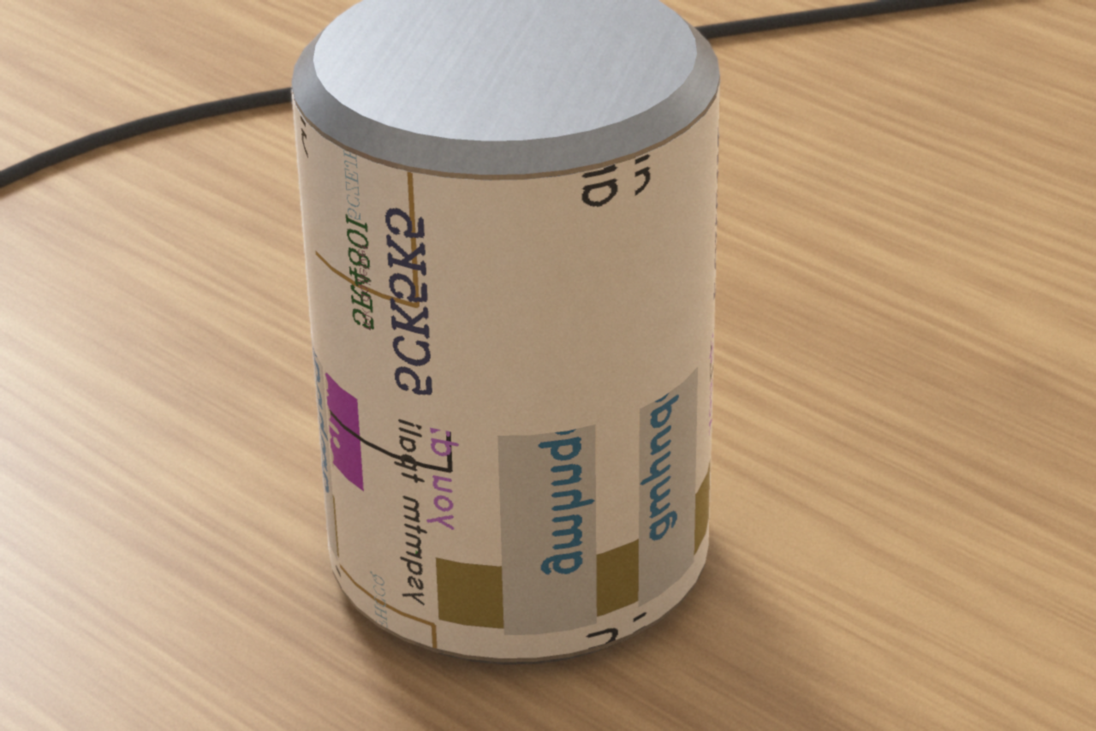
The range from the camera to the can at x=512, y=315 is 17 inches.
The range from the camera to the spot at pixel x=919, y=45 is 27 inches.
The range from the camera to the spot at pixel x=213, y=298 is 23 inches.
